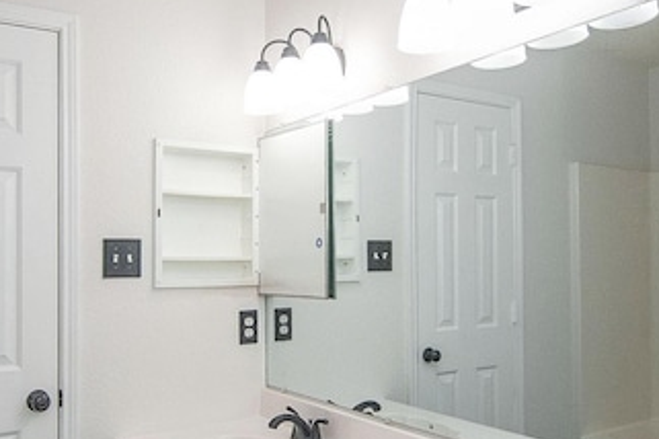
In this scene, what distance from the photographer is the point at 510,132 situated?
1.61 meters

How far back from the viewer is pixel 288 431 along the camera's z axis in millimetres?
2168

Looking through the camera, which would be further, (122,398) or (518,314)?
(122,398)

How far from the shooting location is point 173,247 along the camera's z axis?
228 centimetres

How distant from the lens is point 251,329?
2.39 metres

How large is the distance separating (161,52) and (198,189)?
48 cm

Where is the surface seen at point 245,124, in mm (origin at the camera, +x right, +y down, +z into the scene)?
(-312, -344, 2448)

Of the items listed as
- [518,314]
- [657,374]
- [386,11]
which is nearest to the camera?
[657,374]

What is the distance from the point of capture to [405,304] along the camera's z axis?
1.86 meters

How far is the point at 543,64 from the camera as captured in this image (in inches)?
59.9

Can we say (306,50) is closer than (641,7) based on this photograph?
No

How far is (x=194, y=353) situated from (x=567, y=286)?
132 cm

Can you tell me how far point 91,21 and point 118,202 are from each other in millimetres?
588

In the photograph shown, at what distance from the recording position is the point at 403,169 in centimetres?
189

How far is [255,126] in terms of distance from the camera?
2.47 meters

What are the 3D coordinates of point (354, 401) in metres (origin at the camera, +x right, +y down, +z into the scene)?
(0.07, 0.56, 1.98)

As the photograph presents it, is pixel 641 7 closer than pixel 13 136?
Yes

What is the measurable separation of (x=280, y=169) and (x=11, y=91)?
88 cm

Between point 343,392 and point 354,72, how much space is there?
992mm

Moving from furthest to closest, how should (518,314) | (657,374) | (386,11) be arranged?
(386,11), (518,314), (657,374)

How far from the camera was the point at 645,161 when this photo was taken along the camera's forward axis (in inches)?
51.8

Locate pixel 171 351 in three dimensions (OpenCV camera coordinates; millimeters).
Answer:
(-544, 457, 2226)

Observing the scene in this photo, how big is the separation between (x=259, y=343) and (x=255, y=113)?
2.73ft
